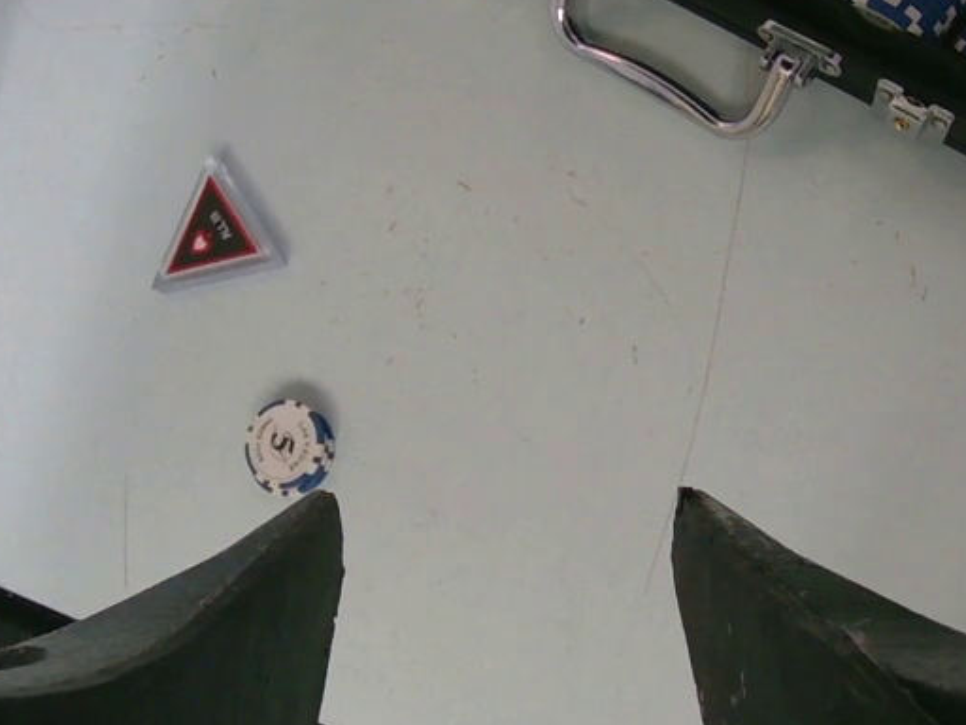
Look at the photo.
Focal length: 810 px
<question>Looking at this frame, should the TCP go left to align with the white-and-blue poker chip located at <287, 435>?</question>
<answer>yes</answer>
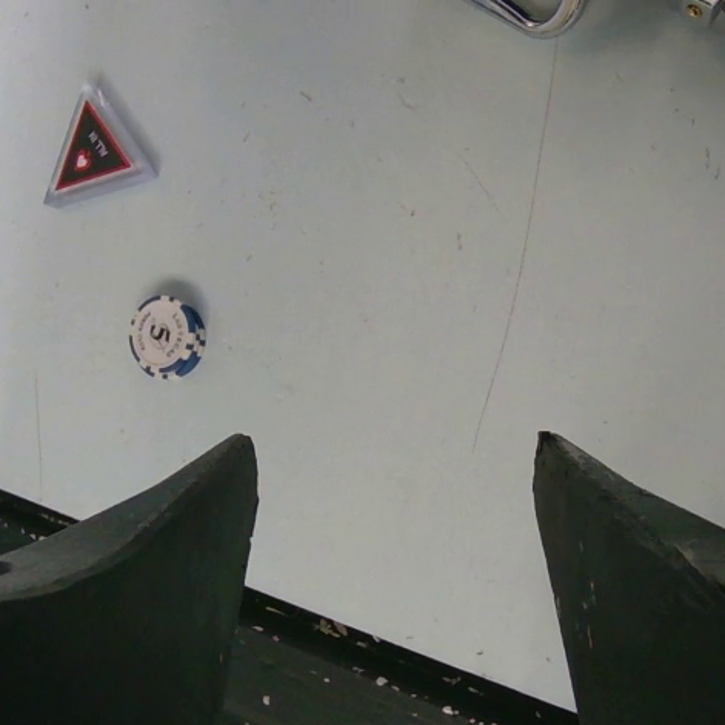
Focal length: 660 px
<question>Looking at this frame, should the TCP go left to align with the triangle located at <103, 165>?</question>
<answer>yes</answer>
